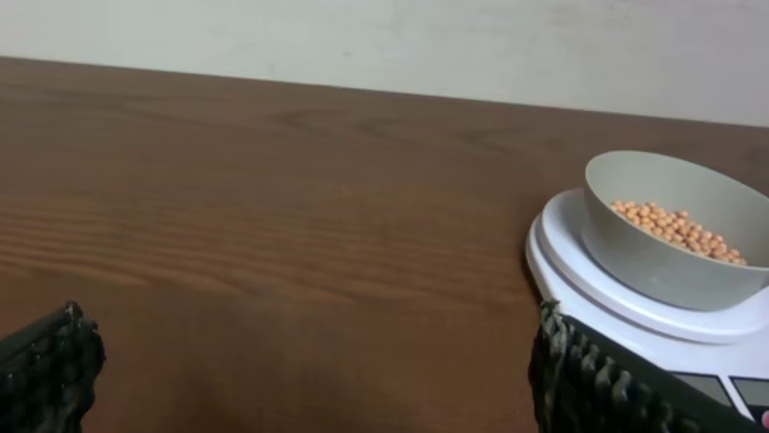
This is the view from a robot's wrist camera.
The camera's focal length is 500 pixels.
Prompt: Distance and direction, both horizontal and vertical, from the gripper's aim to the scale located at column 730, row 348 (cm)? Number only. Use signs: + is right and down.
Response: (23.7, 14.7)

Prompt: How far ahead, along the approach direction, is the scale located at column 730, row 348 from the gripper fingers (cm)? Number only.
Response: 13.7

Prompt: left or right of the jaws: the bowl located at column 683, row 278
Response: right

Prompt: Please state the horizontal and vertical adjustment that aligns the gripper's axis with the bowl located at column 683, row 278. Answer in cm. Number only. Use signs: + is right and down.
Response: (19.5, 9.7)

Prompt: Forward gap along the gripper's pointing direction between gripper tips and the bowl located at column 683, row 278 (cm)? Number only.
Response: 13.8

